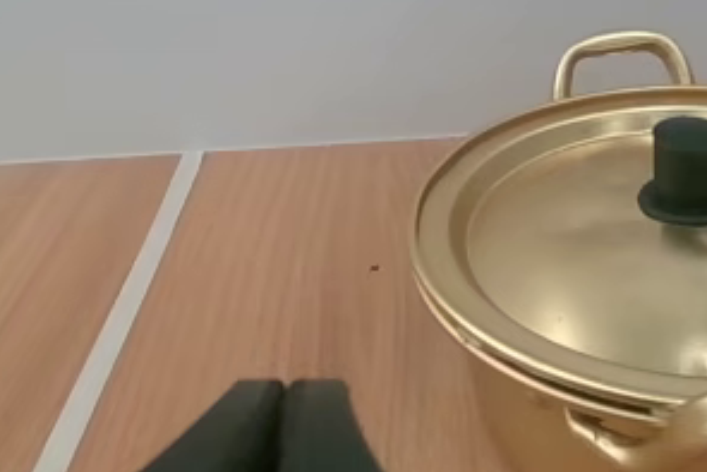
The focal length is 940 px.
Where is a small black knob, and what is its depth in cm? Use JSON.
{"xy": [693, 147], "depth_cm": 26.2}
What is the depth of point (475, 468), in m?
0.298
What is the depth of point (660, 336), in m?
0.236
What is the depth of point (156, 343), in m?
0.369
